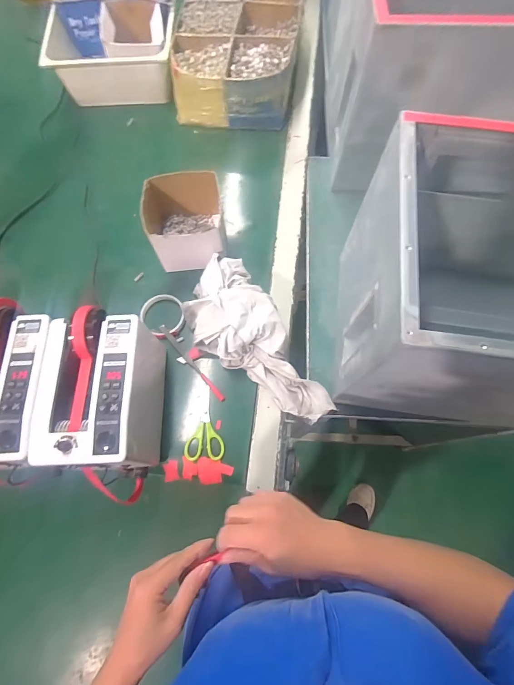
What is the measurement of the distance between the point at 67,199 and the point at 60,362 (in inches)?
17.10

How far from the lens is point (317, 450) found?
119.7 centimetres

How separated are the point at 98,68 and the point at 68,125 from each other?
151 mm

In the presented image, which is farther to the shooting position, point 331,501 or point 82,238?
point 331,501

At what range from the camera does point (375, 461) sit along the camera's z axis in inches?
52.30

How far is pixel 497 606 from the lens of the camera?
0.978 feet

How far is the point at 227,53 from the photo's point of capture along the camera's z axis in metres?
0.76

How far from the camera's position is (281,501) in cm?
35.5

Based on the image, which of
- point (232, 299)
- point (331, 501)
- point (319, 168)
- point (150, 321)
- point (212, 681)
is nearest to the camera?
point (212, 681)

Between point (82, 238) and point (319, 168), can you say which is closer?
point (82, 238)

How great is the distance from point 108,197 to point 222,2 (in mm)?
530

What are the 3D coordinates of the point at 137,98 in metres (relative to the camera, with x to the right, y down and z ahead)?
(-0.292, -0.595, 0.845)

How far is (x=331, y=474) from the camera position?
47.86 inches

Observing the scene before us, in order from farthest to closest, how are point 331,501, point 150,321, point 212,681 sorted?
point 331,501 → point 150,321 → point 212,681

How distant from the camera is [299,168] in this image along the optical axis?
775 mm

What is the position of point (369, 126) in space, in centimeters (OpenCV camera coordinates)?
(19.2, -36.8, 59.0)

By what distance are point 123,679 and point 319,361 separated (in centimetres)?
48.2

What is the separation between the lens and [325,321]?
657 millimetres

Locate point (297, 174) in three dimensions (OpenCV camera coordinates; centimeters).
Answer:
(9.0, -37.2, 76.8)

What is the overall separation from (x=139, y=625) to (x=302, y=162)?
0.83 meters

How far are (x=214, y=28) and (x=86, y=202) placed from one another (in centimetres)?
49.6

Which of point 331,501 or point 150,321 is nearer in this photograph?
point 150,321

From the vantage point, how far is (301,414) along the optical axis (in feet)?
1.98
